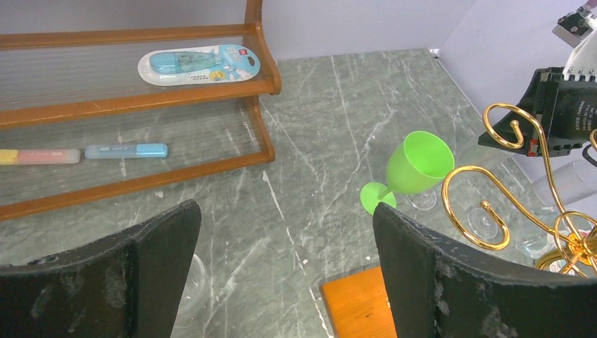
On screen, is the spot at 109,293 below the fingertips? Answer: Yes.
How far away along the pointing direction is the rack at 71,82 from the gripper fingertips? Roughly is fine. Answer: 0.24 meters.
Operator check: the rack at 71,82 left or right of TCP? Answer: Left.
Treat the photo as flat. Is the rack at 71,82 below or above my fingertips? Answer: Above.
